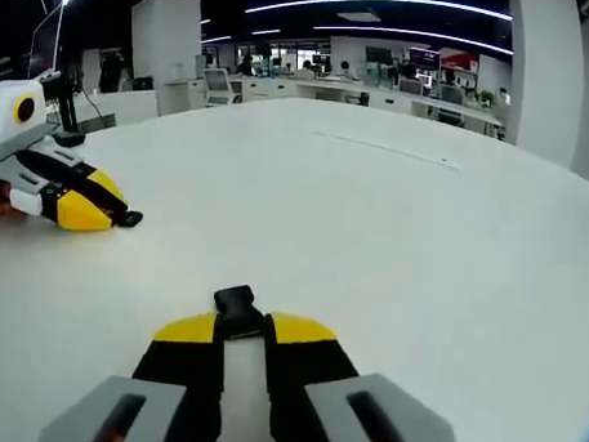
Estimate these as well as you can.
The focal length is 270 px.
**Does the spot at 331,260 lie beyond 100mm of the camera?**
yes

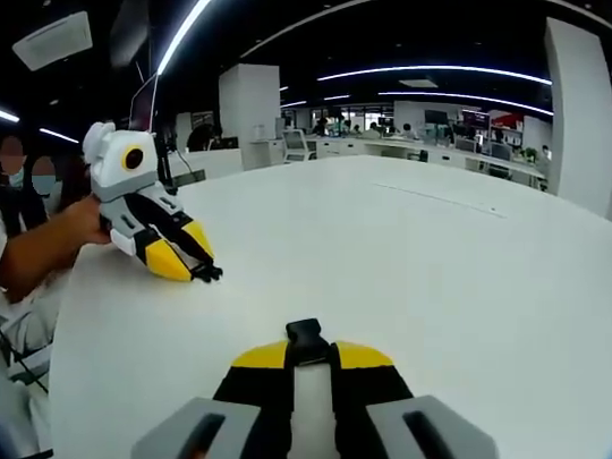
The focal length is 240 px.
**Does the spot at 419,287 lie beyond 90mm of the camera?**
yes

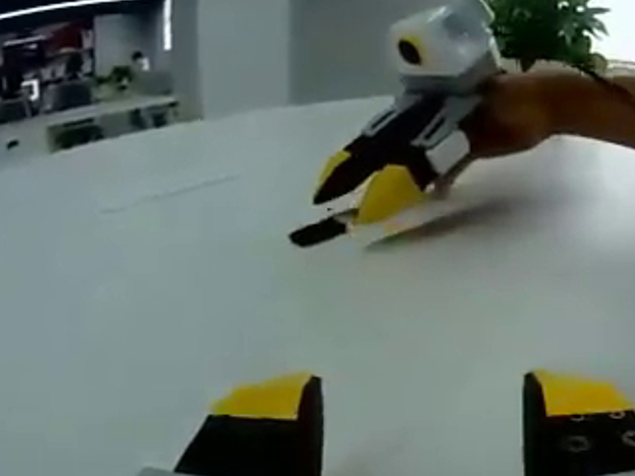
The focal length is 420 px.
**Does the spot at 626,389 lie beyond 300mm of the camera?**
no

